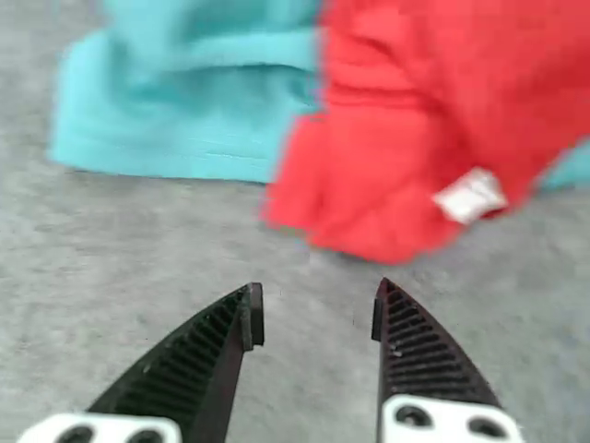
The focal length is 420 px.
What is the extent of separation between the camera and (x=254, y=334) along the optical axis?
12.1cm

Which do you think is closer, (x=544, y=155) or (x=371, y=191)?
(x=544, y=155)

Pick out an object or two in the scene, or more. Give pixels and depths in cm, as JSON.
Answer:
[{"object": "red shirt", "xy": [415, 138], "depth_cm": 14.0}]

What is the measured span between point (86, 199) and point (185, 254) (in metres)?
0.05

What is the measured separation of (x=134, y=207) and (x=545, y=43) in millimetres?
151

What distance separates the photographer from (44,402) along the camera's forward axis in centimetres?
19.8

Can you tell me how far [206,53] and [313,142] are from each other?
4.4 cm

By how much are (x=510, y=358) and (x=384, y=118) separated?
131 mm

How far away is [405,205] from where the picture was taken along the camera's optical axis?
15.4cm

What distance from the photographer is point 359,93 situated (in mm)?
136

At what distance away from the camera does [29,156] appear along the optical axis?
0.17 m

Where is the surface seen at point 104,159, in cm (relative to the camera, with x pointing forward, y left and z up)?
(14.9, 6.4, 2.1)

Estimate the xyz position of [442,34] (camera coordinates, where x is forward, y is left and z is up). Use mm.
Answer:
(122, -45, 53)

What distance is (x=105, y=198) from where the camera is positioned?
173mm

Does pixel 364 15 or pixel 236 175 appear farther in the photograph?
pixel 236 175

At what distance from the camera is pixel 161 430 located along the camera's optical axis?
0.233ft

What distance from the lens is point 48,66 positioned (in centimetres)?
16.0

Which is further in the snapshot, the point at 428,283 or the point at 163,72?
the point at 428,283
